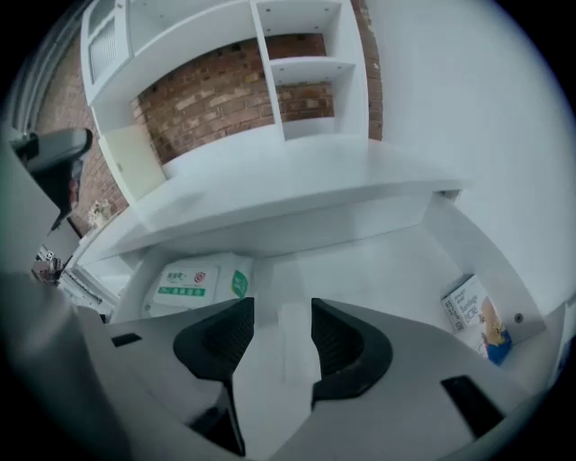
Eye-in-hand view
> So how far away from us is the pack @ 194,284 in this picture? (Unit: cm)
15.8 centimeters
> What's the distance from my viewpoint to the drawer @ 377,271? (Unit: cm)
17.1 centimeters
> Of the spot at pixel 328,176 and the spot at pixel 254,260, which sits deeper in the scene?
the spot at pixel 254,260
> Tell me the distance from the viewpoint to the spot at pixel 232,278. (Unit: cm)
16.7 centimeters
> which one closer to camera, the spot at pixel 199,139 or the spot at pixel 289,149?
the spot at pixel 289,149
